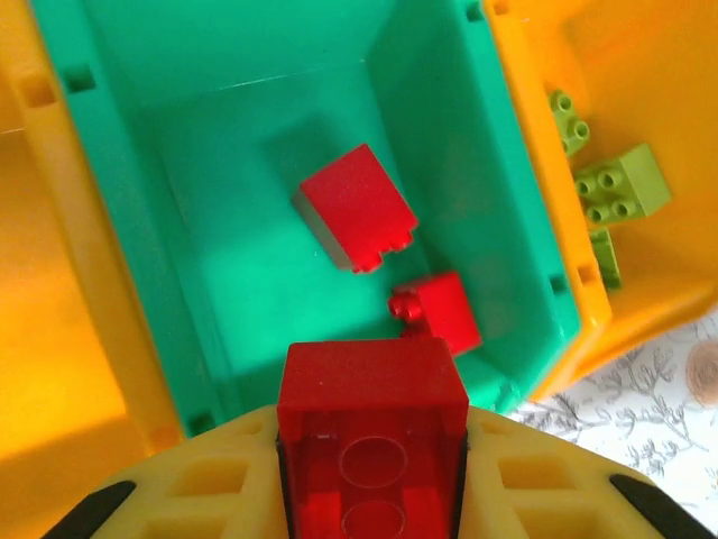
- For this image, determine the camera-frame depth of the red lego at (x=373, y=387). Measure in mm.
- ~71 millimeters
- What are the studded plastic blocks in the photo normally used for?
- Building things in play
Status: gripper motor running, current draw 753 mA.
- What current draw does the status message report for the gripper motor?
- The gripper motor's reported current draw is 753 mA.
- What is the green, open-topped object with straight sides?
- A plastic bin
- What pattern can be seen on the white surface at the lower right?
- It has a printed pattern of thin grey branches and leaves.
